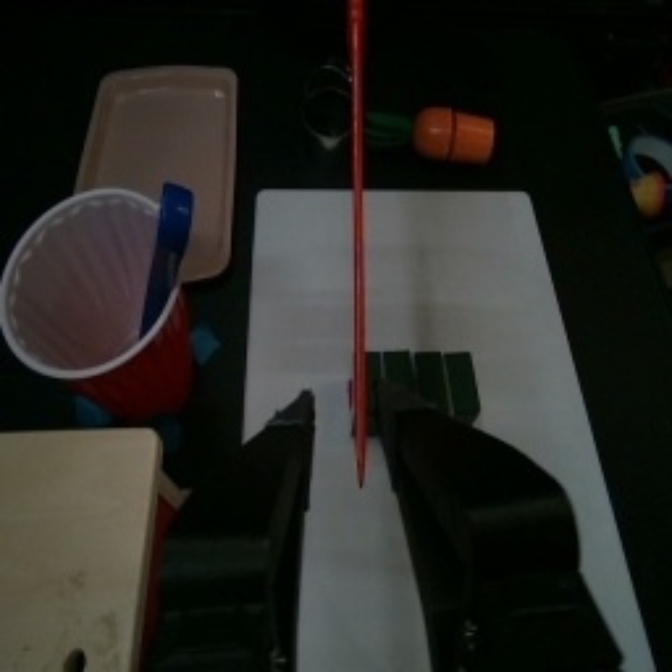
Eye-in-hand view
Prompt: Please report the distance between the lens and pixel [473, 342].
Options: 56.5 cm | 37.0 cm
Response: 37.0 cm

Prompt: Compare the depth of pixel [321, 500] and pixel [502, 599]; which is closer to the camera?
Options: pixel [502, 599] | pixel [321, 500]
Response: pixel [502, 599]

Prompt: Report the depth value at pixel [284, 539].
Options: 8.9 cm | 5.1 cm | 15.6 cm
Response: 8.9 cm

Prompt: Please report the distance between the lens and pixel [518, 384].
Options: 35.6 cm | 58.2 cm | 21.8 cm
Response: 35.6 cm

Prompt: What depth does the camera see pixel [636, 563] at?
Options: 30.7 cm | 67.2 cm | 14.0 cm | 147.2 cm
Response: 30.7 cm

Prompt: If I'm looking through this camera, how far away is pixel [329, 190]?
Options: 42.7 cm | 27.0 cm | 17.2 cm | 10.9 cm
Response: 42.7 cm

